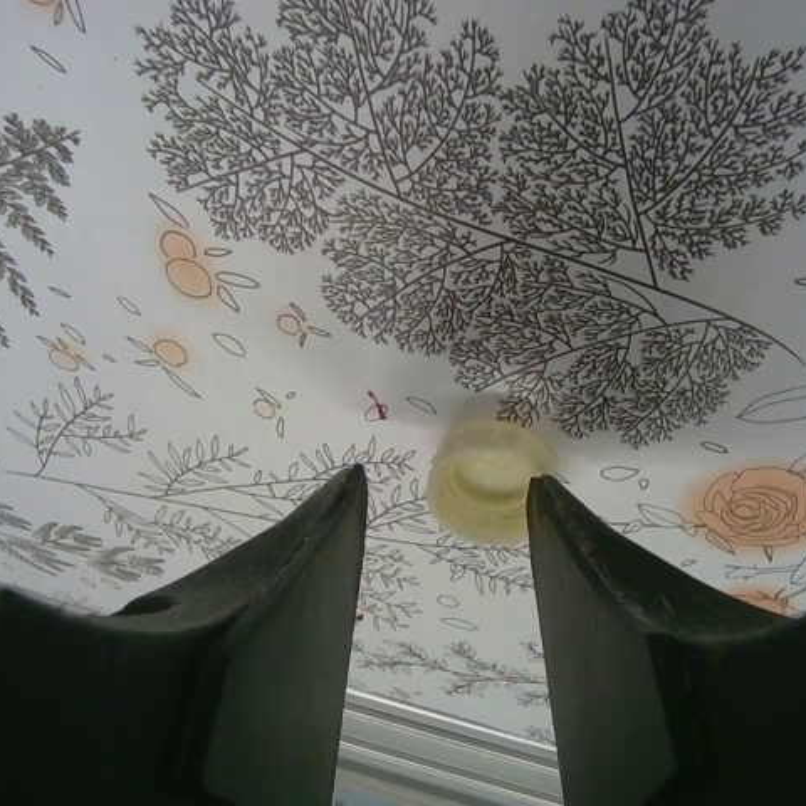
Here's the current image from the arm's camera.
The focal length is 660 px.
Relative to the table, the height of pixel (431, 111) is 0.0 centimeters.
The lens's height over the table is 11.9 centimeters.
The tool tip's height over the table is 1.5 centimeters.
